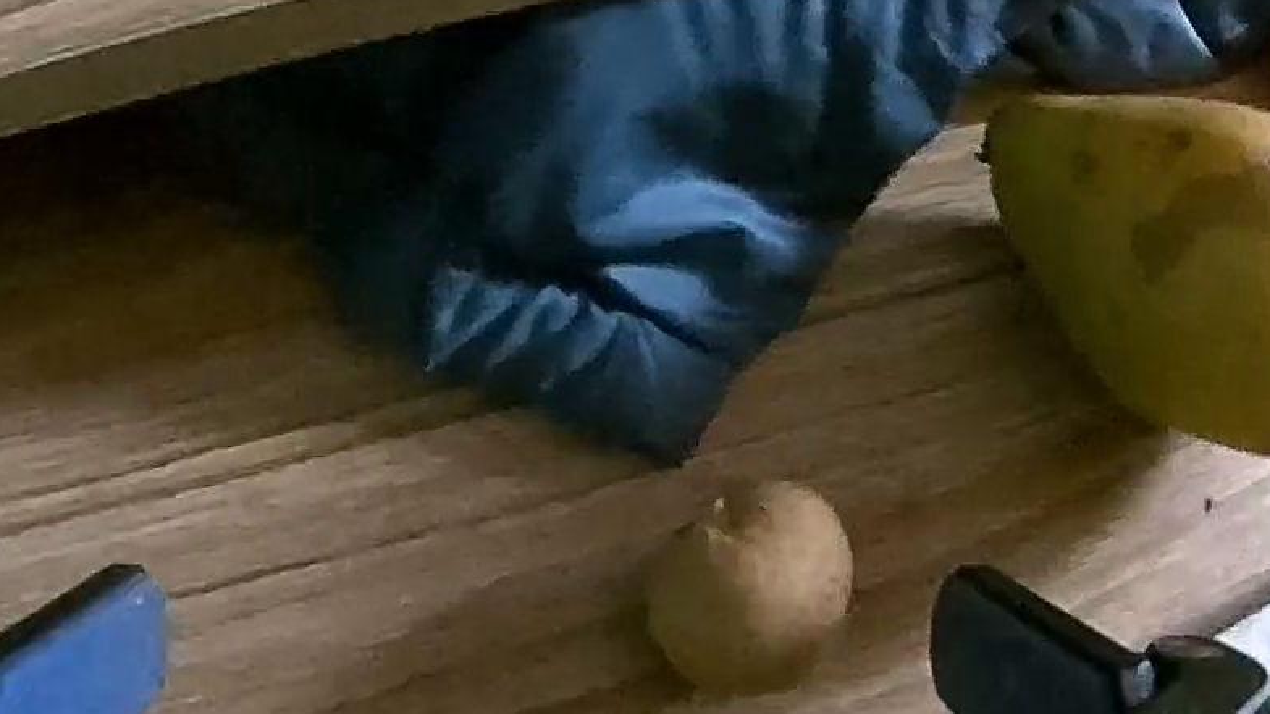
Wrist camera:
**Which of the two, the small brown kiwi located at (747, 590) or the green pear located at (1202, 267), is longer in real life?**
The green pear.

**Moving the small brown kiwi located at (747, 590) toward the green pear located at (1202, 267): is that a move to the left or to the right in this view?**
Right.

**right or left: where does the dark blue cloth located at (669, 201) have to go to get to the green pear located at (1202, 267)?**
Right.

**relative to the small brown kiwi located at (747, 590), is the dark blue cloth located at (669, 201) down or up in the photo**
Up.

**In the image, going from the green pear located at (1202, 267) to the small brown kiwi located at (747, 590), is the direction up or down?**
Down.

